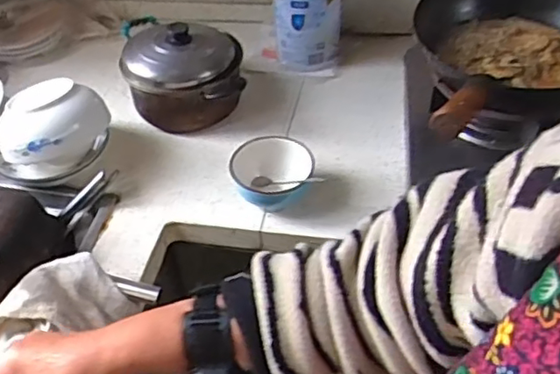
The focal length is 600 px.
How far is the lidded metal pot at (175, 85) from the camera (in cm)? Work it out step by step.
Edge pixels: (123, 78), (244, 79)
Actual span across the line of sight ≈ 21.9 cm
Apparent span = √((244 - 123)² + (79 - 78)²) = 121 px
Distance = focal length · actual span / apparent span = 600 · 21.9 / 121 = 108.6 cm
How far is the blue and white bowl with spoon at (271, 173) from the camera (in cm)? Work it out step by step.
Edge pixels: (228, 169), (314, 169)
Actual span across the line of sight ≈ 13.3 cm
Apparent span = 314 - 228 = 86 px
Distance = focal length · actual span / apparent span = 600 · 13.3 / 86 = 92.8 cm
